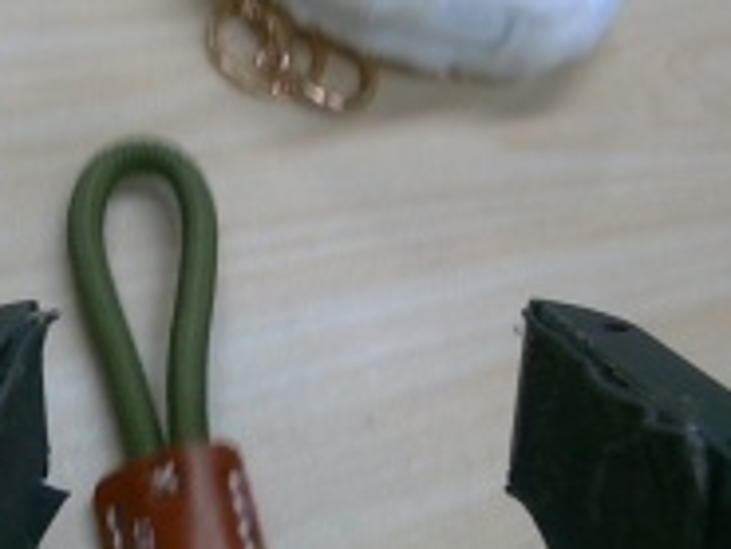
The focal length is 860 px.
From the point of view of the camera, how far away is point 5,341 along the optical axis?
8.5 centimetres

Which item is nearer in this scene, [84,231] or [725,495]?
[725,495]

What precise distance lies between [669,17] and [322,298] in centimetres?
16.9

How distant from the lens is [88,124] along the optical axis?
0.173 metres

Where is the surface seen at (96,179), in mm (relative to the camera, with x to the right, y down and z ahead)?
(-52, -18, 159)

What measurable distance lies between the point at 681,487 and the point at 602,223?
15.2 centimetres

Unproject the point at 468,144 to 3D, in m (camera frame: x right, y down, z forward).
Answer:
(0.024, -0.032, 0.218)

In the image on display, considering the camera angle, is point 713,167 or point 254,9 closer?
point 254,9

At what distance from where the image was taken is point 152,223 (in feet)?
0.550

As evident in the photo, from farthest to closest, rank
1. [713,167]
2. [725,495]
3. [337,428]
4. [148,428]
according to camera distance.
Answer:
[713,167], [337,428], [148,428], [725,495]

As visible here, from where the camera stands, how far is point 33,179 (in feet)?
0.527

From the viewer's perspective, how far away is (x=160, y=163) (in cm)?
16.6

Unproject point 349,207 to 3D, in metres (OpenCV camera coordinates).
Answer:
(-0.004, -0.015, 0.192)

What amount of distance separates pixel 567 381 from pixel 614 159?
0.154m

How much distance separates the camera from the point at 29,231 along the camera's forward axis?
0.155m

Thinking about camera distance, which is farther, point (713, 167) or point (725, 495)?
point (713, 167)

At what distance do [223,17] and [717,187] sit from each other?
5.50 inches

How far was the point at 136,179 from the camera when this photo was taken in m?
0.171

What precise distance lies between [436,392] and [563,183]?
75 millimetres

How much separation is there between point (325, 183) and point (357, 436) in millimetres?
59

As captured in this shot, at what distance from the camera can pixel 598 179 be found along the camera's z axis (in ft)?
0.759

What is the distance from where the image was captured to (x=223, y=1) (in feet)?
0.675

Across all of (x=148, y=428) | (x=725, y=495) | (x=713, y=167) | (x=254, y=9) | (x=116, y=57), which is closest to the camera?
(x=725, y=495)
